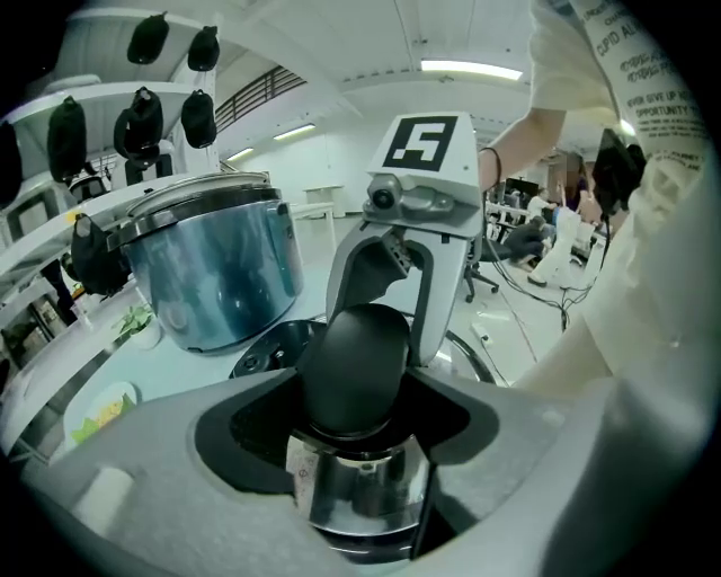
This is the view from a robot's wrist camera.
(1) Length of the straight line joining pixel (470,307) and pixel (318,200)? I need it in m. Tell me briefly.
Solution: About 3.96 meters apart.
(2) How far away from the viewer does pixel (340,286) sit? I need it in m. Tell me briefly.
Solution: It's 0.14 meters away.
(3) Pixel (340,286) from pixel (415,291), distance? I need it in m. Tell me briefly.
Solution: Straight line: 0.19 meters.
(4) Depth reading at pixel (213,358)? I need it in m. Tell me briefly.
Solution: Maybe 0.19 meters.
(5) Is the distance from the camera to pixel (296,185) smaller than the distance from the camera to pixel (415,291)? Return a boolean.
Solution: False
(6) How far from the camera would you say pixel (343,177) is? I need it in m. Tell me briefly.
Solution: The depth is 3.71 meters.
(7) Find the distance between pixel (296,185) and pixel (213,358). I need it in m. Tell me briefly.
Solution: Somewhere around 4.95 meters.
